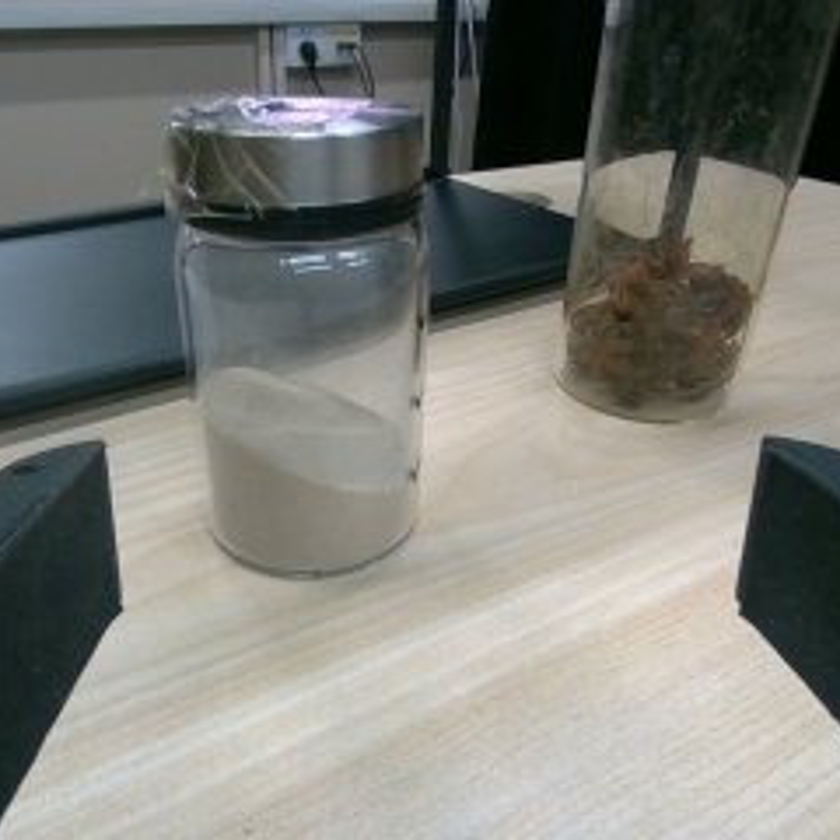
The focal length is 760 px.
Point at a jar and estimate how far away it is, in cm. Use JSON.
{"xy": [299, 169], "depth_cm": 14.1}
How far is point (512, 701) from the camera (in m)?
0.16
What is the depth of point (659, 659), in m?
0.17
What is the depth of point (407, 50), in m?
1.69
